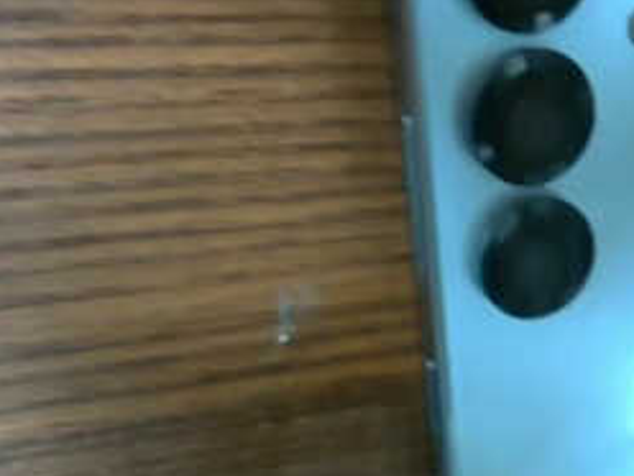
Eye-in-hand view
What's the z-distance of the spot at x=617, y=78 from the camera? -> It's about 8.9 cm away.
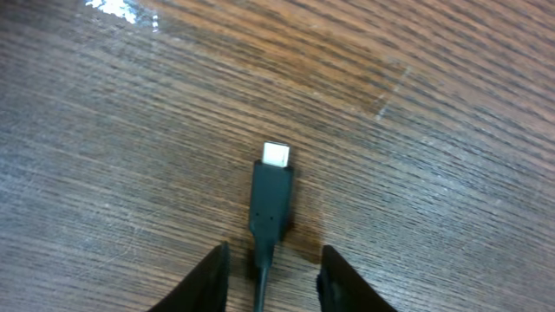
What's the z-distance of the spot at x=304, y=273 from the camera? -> It's about 10.1 cm away.
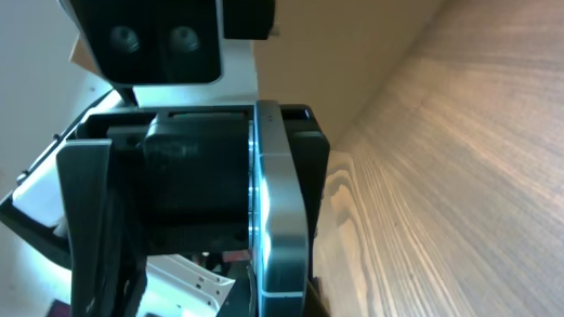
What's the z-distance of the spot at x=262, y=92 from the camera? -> It's about 92.7 cm away.
